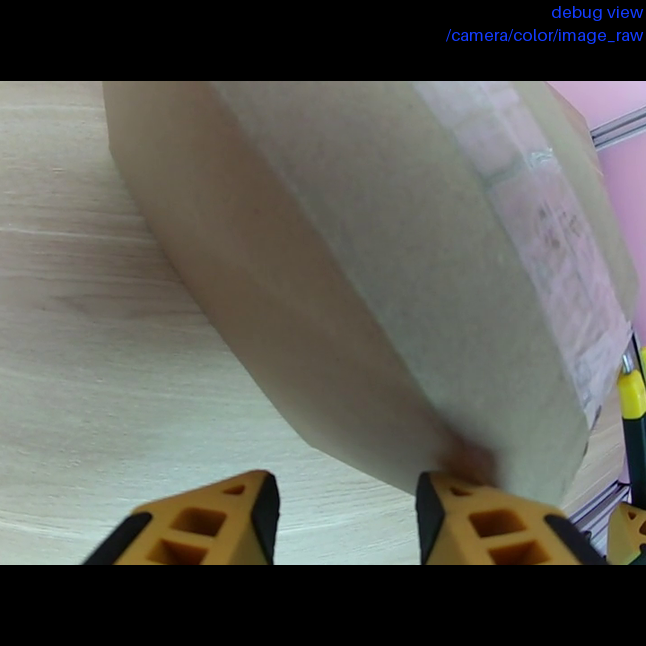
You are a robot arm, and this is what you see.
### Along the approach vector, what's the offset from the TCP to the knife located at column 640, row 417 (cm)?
1.7 cm.

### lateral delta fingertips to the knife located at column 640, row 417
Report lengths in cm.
Approximately 12.0 cm right.

